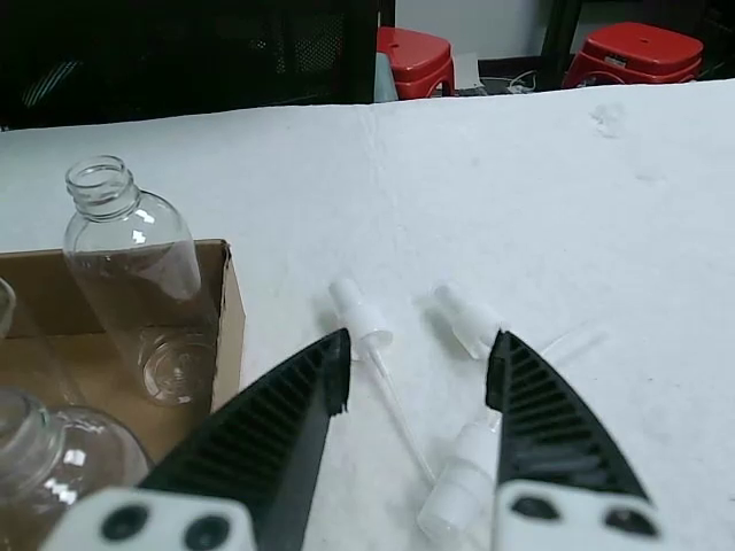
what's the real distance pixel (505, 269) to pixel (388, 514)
16.1 cm.
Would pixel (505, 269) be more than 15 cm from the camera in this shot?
Yes.
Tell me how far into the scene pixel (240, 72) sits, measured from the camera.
60.2 cm.
